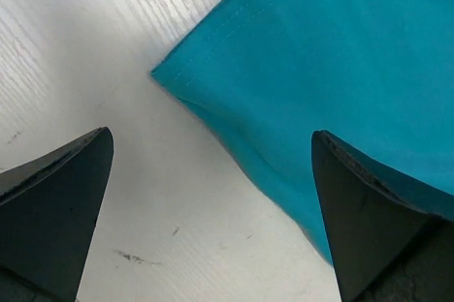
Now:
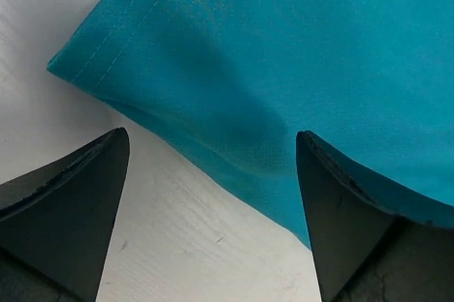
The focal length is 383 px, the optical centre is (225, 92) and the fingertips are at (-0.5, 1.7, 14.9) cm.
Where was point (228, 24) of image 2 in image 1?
[271, 58]
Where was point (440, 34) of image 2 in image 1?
[422, 81]
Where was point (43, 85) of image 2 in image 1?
[144, 88]
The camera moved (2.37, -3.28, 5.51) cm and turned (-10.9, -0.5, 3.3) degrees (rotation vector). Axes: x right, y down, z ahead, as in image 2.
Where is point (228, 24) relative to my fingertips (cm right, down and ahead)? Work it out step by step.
Match in image 1: (271, 58)
Lens distortion: small
With the camera's turn undone = (271, 58) rotated by (10.9, 0.5, -3.3) degrees = (272, -21)
Disparity in y = -21 − 24 = -45 px
Pixels from centre = -21 − 92 = -113 px
Depth = (focal length × move down − pixels from centre × move ahead) / disparity = (383 × (-3.28) − (-113) × 5.51) / (-45) = (-1256.24 − (-622.63)) / (-45) = -633.61 / (-45) = 14.1 cm
Right of the camera = (x − centre x) × depth / focal length = (228 − 225) × 14.1 / 383 = 0.1 cm
Down from the camera = (y − centre y) × depth / focal length = (24 − 92) × 14.1 / 383 = -2.5 cm
From the fingertips = (right, down, depth) − fingertips = (0.1, -2.5, 14.1) − (-0.5, 1.7, 14.9) = (0.6, -4.2, -0.8) cm
Is that point where the fingertips would close? no
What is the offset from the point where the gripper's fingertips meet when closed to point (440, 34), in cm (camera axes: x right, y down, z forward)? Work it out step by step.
Match in image 1: (422, 81)
Lens distortion: small
With the camera's turn undone = (422, 81) rotated by (10.9, 0.5, -3.3) degrees = (429, -5)
Disparity in y = -5 − 34 = -39 px
Pixels from centre = -5 − 92 = -97 px
Depth = (focal length × move down − pixels from centre × move ahead) / disparity = (383 × (-3.28) − (-97) × 5.51) / (-39) = (-1256.24 − (-534.47)) / (-39) = -721.77 / (-39) = 18.5 cm
Right of the camera ≈ 10.5 cm
Down from the camera ≈ -2.9 cm
From the fingertips = (right, down, depth) − fingertips = (10.5, -2.9, 18.5) − (-0.5, 1.7, 14.9) = (11.0, -4.6, 3.6) cm
Is that point where the fingertips would close? no
